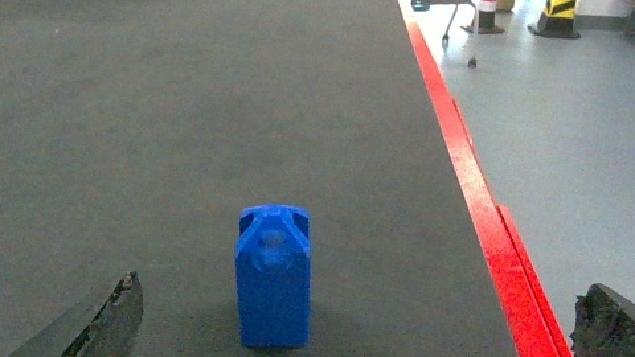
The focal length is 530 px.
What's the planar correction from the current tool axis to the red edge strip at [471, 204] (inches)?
5.6 right, 8.3 down
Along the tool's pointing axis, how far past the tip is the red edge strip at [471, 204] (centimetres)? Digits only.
35.5
